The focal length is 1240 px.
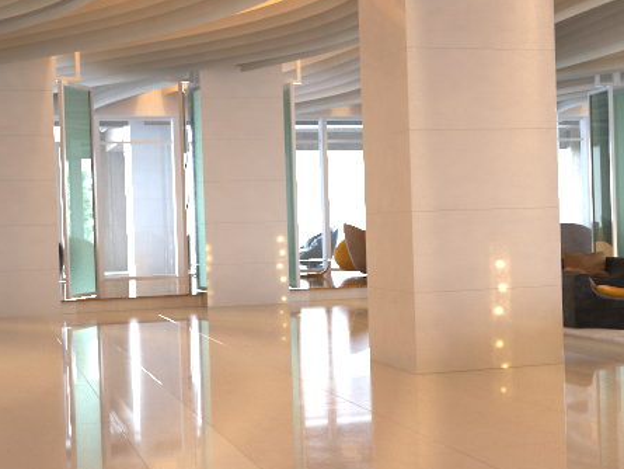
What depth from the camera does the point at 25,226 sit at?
60.5 feet

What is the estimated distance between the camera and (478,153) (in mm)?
9626

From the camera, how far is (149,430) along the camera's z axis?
7.38 meters

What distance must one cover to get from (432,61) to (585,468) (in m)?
4.58

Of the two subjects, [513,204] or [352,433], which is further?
[513,204]

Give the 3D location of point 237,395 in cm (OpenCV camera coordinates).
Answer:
(-51, 112, 876)

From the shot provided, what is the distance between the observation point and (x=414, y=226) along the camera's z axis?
9498 millimetres

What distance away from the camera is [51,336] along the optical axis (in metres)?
14.6

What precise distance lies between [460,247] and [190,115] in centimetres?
1083

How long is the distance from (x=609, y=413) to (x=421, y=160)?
9.73 ft

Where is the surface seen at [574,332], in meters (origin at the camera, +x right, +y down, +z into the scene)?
(2.64, 0.98, 12.32)

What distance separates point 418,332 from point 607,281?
7.80 metres

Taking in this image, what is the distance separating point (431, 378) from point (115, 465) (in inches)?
135

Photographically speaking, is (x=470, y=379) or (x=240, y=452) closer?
(x=240, y=452)

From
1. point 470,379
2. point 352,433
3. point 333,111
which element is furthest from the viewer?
point 333,111

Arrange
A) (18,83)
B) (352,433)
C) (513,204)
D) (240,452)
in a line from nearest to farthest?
(240,452)
(352,433)
(513,204)
(18,83)

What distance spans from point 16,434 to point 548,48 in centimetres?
503

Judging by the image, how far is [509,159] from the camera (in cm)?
969

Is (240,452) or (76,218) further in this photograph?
(76,218)

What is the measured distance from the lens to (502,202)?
9.67 metres

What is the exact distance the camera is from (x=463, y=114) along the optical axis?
959cm

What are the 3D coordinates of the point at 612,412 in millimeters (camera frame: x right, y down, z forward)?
(1781, 1055, 7245)

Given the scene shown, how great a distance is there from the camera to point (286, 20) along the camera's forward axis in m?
16.0
